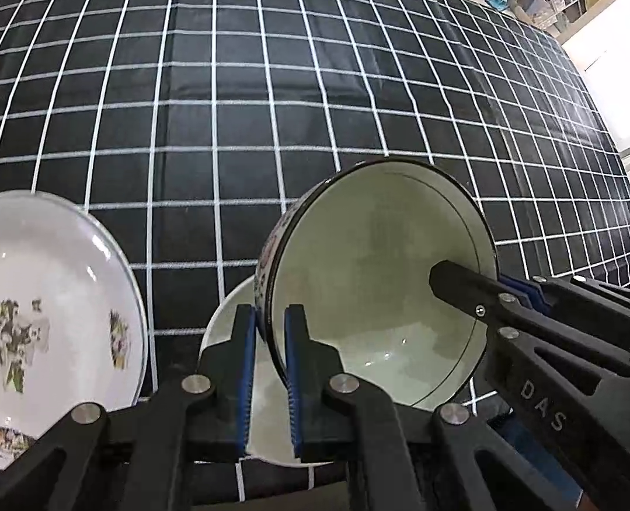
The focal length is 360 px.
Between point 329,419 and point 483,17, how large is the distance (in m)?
0.649

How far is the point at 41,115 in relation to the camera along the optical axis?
0.224 m

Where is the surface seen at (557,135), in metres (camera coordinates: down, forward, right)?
(-0.166, 0.427, 0.373)

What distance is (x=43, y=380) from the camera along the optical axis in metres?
0.169

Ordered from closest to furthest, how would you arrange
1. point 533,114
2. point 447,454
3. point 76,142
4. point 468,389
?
point 447,454 < point 76,142 < point 468,389 < point 533,114

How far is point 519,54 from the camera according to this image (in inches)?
18.13

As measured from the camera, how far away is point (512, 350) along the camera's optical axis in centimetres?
9.5

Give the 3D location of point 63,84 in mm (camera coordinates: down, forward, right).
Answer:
(-151, 236, -224)

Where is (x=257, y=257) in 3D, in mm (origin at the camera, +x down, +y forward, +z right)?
(2, 255, -41)

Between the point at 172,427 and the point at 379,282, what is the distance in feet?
0.393

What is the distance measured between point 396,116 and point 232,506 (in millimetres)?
365

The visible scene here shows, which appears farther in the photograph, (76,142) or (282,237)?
(76,142)

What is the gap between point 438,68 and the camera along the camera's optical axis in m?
0.373

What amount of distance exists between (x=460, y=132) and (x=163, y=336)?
1.142ft

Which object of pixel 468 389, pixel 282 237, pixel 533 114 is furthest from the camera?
pixel 533 114

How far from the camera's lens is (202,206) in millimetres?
252

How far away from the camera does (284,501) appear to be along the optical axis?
0.217 m

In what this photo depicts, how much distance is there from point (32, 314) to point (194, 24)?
0.305 metres

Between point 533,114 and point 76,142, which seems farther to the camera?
point 533,114

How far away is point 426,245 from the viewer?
16.1cm

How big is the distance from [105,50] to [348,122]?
246 millimetres

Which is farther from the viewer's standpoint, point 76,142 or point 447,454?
point 76,142

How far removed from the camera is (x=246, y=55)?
29.7 cm
